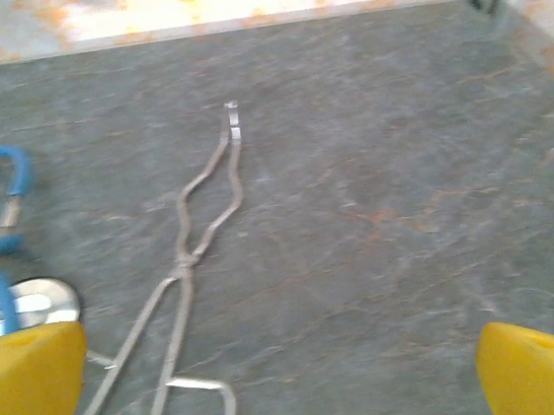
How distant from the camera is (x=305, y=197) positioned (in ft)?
0.865

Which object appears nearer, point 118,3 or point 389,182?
point 389,182

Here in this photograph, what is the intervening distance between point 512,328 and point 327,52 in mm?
336

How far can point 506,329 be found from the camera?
3.31 inches

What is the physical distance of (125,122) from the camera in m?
0.317

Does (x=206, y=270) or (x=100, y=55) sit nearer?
(x=206, y=270)

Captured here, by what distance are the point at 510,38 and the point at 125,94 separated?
375mm

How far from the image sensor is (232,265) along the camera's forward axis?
9.23 inches

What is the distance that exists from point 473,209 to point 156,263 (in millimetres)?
207

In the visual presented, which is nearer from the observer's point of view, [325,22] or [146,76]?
[146,76]

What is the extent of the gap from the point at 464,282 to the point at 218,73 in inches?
10.58

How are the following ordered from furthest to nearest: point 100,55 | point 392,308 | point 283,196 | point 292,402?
point 100,55 → point 283,196 → point 392,308 → point 292,402

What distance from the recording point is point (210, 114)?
0.319 m

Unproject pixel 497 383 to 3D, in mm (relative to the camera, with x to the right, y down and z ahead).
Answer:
(49, 40, 86)

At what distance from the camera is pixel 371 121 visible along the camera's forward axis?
0.307m

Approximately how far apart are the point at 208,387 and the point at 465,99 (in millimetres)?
294

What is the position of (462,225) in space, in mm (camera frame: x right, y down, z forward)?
(119, 11, 246)

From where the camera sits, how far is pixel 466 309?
0.698ft

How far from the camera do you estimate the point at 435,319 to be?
0.689ft

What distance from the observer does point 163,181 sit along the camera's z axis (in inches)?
10.90

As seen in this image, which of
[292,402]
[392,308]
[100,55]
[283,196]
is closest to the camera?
[292,402]

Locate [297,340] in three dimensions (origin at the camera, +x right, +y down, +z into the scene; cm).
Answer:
(1.1, 7.1, 20.6)

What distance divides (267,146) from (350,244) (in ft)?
0.338
